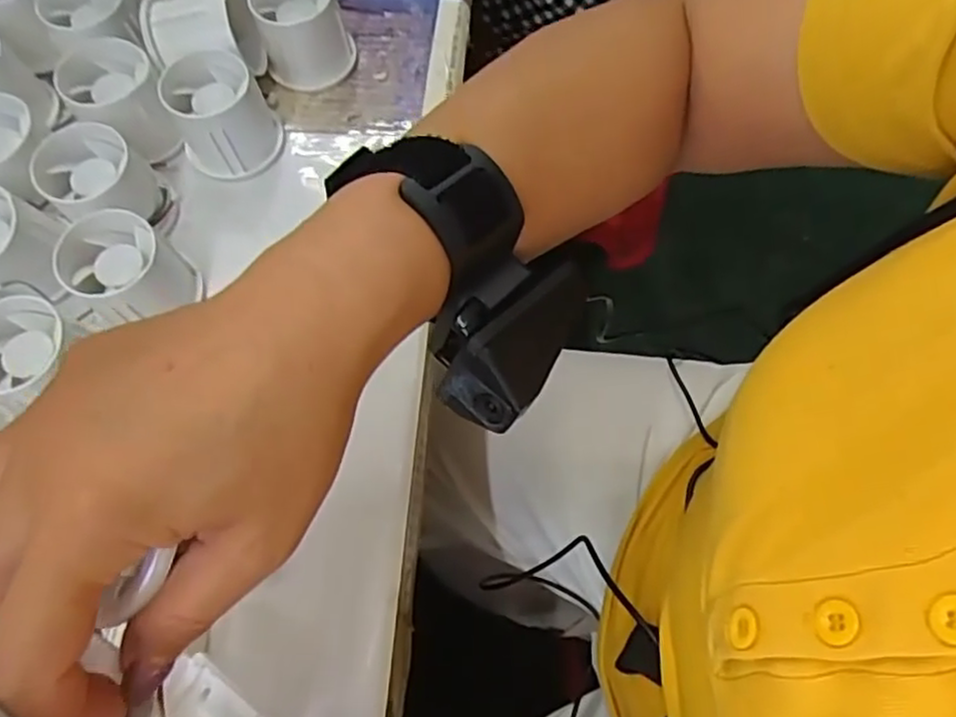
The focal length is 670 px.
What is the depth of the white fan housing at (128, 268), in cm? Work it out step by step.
Opposite edges: (79, 219), (171, 311)
Real span ≈ 6.9 cm
Apparent span = √((171 - 79)² + (311 - 219)²) = 130 px
Distance from the camera = focal length · real span / apparent span = 670 · 6.9 / 130 = 35.6 cm
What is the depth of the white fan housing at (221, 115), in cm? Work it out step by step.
Opposite edges: (184, 56), (255, 175)
Real span ≈ 8.1 cm
Apparent span = √((255 - 184)² + (175 - 56)²) = 139 px
Distance from the camera = focal length · real span / apparent span = 670 · 8.1 / 139 = 39.0 cm
